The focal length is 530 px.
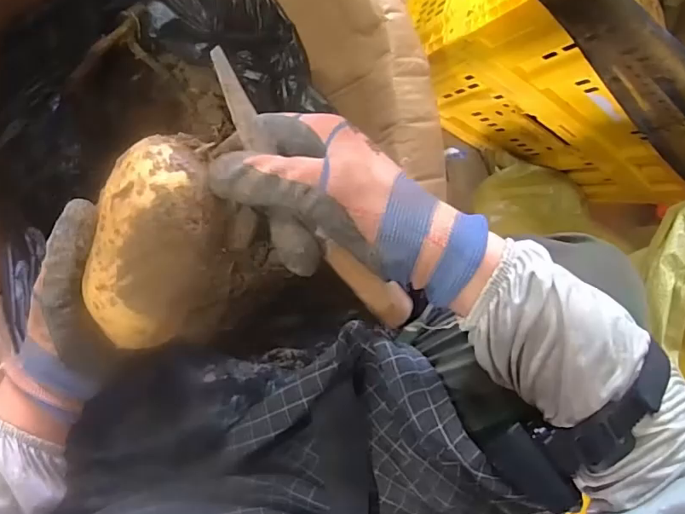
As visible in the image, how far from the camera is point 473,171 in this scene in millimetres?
814

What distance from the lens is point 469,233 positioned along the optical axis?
0.880 feet

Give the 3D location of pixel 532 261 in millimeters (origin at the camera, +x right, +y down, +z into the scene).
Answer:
(103, 2, 268)

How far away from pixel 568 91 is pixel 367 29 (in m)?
0.274

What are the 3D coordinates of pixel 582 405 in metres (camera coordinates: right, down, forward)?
(0.137, 0.077, 0.260)

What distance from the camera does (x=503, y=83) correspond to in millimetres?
588

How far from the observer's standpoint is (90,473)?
1.126 feet

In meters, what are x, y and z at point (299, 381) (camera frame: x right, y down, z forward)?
(-0.029, 0.088, 0.369)

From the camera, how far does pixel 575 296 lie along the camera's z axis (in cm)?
27.1

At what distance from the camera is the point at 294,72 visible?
520mm

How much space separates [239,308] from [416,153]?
0.236m

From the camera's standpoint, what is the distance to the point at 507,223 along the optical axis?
721 mm

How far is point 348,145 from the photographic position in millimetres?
272

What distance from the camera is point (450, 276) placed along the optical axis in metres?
0.271
